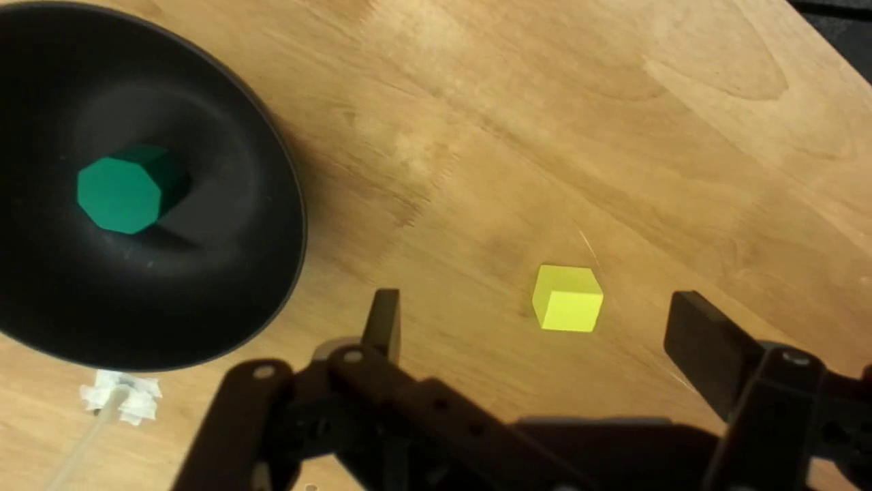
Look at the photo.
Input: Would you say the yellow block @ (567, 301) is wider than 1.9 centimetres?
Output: Yes
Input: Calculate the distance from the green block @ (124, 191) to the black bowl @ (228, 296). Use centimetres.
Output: About 7.7 centimetres, straight-line.
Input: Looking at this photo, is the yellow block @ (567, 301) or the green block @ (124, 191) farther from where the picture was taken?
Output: The yellow block is the farther one.
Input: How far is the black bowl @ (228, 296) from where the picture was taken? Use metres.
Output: The camera is 0.284 metres from the black bowl @ (228, 296).
